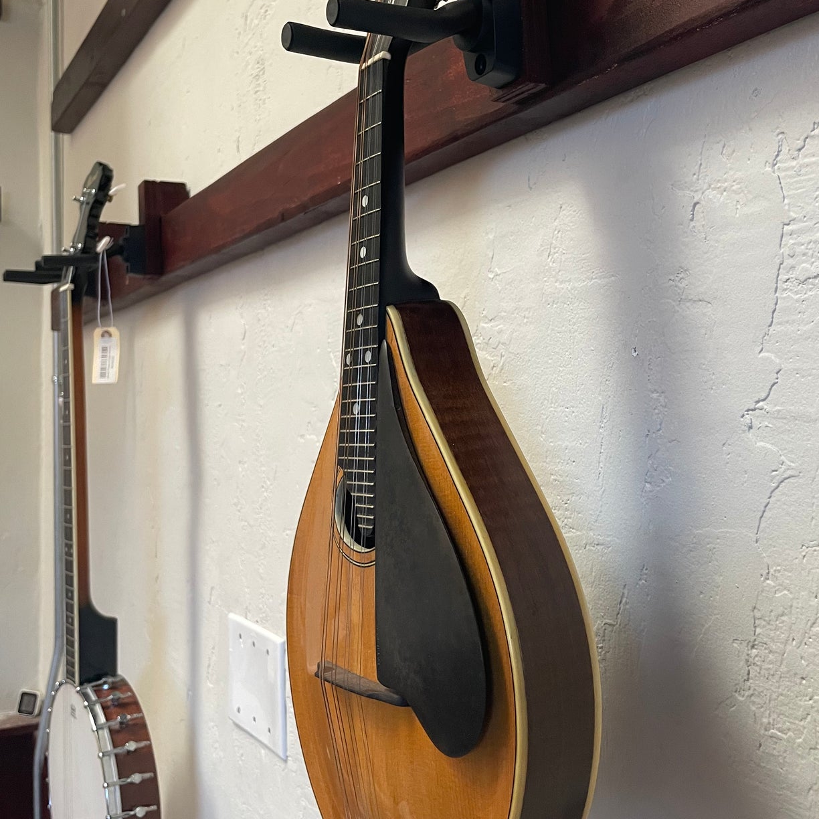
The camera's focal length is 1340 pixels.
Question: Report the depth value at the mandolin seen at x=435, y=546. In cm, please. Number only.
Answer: 68.5

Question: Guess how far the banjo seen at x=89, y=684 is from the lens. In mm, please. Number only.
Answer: 1368

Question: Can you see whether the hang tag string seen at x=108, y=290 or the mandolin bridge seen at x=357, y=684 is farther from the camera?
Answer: hang tag string

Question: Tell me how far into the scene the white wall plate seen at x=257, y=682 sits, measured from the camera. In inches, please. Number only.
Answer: 45.8

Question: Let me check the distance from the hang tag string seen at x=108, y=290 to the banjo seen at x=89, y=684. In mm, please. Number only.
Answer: 421

